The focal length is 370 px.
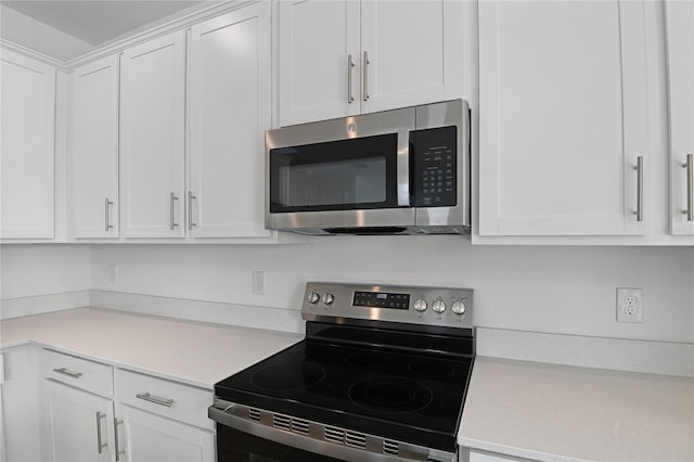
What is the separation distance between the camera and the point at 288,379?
1.25 m

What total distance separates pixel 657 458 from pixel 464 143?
901 mm

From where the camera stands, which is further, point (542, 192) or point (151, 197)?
point (151, 197)

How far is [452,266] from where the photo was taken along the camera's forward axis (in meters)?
1.51

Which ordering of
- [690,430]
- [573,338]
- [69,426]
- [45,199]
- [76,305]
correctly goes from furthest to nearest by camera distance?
[76,305], [45,199], [69,426], [573,338], [690,430]

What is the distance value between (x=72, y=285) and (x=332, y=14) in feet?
7.96

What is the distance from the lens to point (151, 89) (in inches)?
72.5

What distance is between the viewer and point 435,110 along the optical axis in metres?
1.19

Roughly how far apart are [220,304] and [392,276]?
1.00 metres

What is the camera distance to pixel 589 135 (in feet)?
3.42

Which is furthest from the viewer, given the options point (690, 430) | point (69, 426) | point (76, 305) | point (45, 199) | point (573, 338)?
point (76, 305)

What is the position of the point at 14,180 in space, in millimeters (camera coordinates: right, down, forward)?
(-1771, -269, 1970)

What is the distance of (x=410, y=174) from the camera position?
48.1 inches

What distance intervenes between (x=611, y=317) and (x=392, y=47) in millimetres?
1212

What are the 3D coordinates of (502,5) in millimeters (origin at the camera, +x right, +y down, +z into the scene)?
(480, -694, 1141)

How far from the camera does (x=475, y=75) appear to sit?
1.18 m

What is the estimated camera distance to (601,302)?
1302 mm

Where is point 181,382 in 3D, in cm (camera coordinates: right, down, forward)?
(-58, 53, 129)

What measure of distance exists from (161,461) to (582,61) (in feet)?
6.33

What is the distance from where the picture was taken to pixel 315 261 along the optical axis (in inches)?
70.4

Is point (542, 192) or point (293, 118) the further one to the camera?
point (293, 118)

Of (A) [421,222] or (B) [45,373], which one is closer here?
(A) [421,222]

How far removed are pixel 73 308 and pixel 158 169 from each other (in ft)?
4.58
